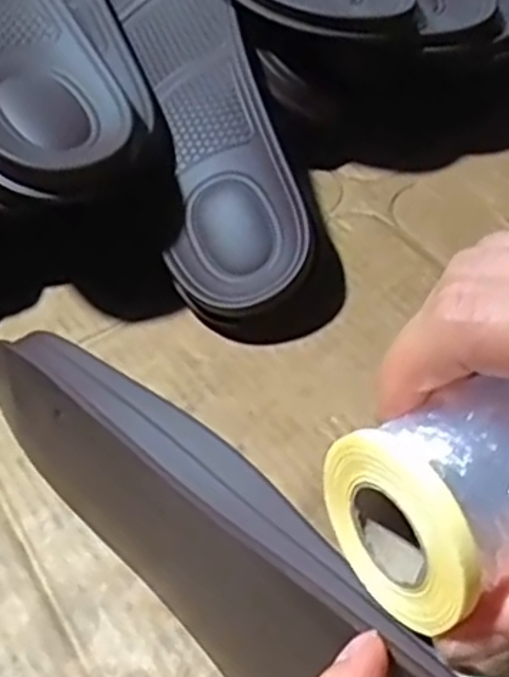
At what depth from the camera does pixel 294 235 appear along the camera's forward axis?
37.8 centimetres

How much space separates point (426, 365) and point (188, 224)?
0.744 feet

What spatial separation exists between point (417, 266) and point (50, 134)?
192 mm

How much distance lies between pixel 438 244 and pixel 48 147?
20.4cm

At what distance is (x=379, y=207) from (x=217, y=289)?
0.12 meters

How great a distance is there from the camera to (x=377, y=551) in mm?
206

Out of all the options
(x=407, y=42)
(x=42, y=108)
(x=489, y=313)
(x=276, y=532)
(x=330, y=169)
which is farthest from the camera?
(x=330, y=169)

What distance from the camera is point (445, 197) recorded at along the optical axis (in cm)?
44.6

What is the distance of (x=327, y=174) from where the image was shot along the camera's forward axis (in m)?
0.46

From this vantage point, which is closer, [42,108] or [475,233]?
[42,108]

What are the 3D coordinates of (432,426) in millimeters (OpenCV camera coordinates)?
(42, 21, 190)

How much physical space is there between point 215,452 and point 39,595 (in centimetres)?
11.1

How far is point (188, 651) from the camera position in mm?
302

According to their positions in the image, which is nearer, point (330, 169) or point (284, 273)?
point (284, 273)

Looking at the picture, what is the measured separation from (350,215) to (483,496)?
28.4 centimetres

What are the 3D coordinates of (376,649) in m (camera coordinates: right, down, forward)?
(0.028, 0.072, 0.189)

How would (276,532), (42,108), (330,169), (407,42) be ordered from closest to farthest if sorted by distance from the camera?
(276,532) → (42,108) → (407,42) → (330,169)

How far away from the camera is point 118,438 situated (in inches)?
10.61

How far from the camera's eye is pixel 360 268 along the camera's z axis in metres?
0.42

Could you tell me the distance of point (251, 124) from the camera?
0.39m

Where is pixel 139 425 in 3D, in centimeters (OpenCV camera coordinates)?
(-3.8, 2.9, 27.2)

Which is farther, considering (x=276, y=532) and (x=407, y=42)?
(x=407, y=42)

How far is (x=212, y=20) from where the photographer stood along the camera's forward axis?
42.0 cm
